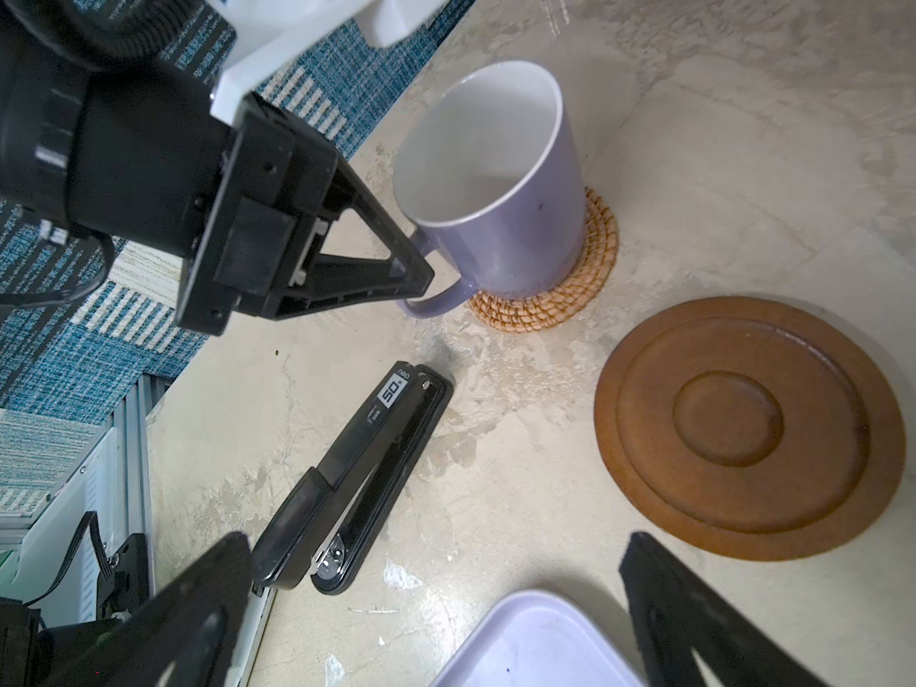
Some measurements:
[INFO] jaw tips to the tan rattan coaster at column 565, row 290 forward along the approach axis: 6.5 inches
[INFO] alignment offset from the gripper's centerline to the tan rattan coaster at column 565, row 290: 3.2 inches to the right; 0.2 inches up
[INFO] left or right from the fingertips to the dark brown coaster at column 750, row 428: Right
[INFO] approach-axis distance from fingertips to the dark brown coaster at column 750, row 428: 2.9 inches
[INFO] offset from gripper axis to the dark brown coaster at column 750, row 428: 5.5 inches to the right; 0.9 inches down
